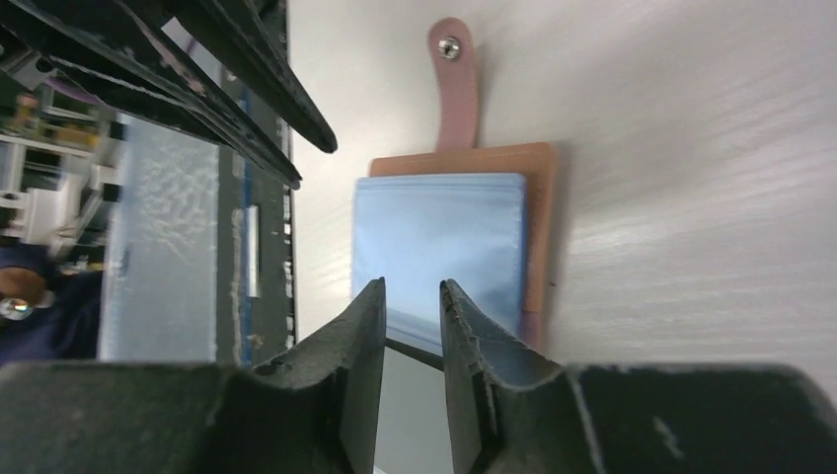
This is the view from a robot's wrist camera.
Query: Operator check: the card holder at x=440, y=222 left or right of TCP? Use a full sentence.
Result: Compared with the jaws, the card holder at x=440, y=222 is off to the right.
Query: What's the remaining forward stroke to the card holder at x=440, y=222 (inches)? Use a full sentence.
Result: Along where the gripper points, the separation between its tips and the card holder at x=440, y=222 is 1.3 inches.
